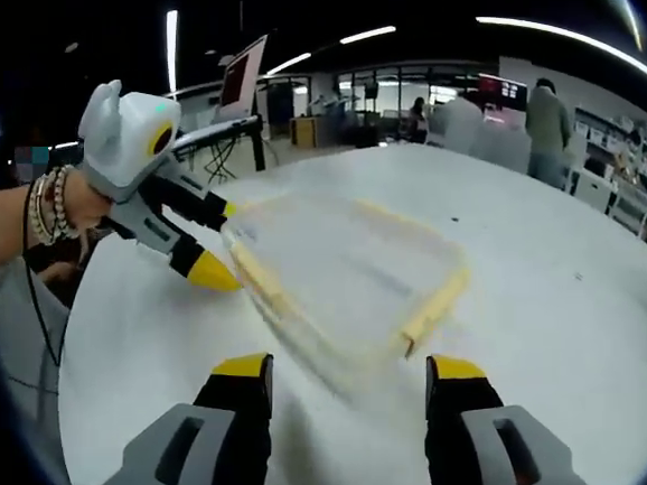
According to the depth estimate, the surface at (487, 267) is 21.8 cm from the camera.
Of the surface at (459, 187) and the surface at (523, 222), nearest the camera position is the surface at (523, 222).
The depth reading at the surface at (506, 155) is 83.8 cm.
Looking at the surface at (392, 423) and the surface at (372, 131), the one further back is the surface at (372, 131).
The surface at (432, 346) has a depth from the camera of 15.1 cm.
